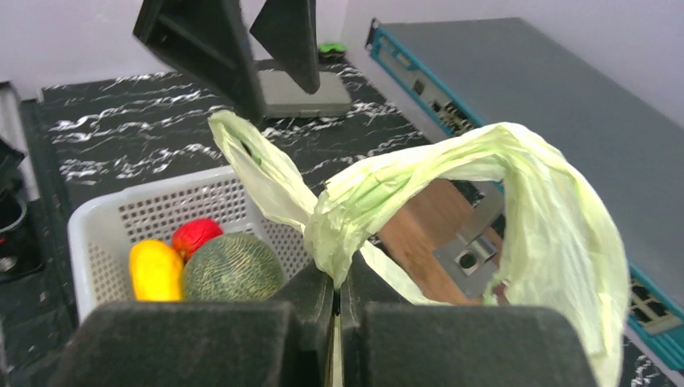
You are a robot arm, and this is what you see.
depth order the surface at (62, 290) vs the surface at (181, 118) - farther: the surface at (181, 118)
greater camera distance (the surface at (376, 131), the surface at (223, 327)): the surface at (376, 131)
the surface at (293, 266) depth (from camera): 0.492 m
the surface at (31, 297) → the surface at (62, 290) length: 0.031 m
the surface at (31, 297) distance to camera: 0.437 m
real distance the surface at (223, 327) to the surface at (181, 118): 0.747 m
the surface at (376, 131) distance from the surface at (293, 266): 0.431 m
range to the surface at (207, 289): 0.377 m
